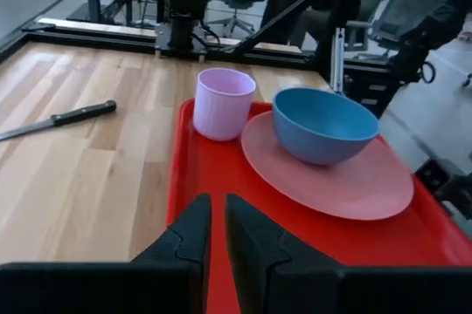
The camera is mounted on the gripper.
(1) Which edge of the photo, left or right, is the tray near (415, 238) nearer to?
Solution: right
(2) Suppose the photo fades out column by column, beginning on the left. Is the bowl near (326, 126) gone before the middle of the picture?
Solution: no
